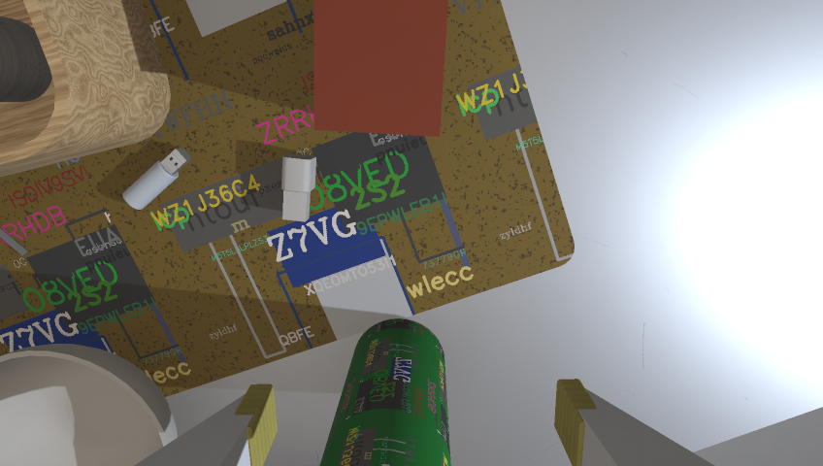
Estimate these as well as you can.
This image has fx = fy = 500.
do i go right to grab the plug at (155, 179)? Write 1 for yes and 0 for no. 0
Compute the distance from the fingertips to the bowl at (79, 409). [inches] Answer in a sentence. From the fingertips, the distance to the bowl at (79, 409) comes to 11.5 inches.
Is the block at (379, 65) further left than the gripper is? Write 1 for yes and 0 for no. 1
